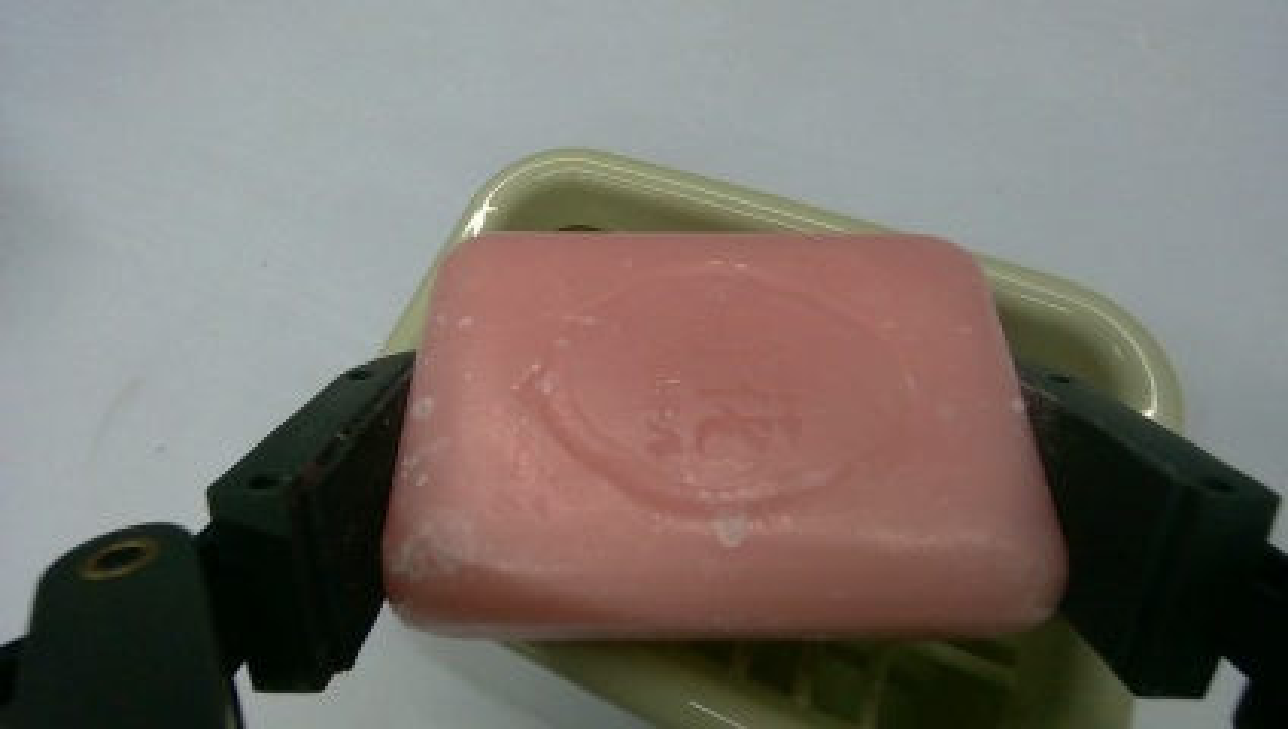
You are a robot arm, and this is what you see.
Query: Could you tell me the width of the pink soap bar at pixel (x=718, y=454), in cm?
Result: 4.8 cm
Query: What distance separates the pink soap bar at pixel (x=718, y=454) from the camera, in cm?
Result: 7.2 cm
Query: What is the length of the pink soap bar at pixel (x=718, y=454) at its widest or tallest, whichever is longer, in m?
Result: 0.071 m
